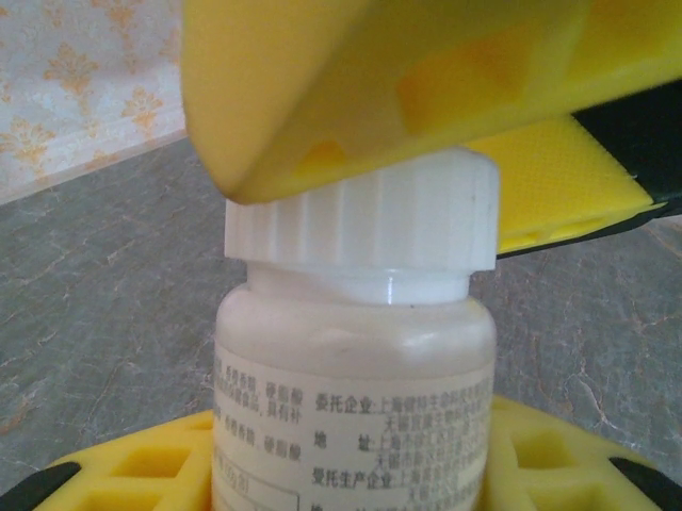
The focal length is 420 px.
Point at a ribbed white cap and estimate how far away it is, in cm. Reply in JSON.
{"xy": [420, 213], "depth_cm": 5.2}
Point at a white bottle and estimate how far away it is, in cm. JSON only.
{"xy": [356, 343], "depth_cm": 5.1}
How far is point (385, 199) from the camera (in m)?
0.051
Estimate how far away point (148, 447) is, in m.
0.066
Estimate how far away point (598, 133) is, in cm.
8.2
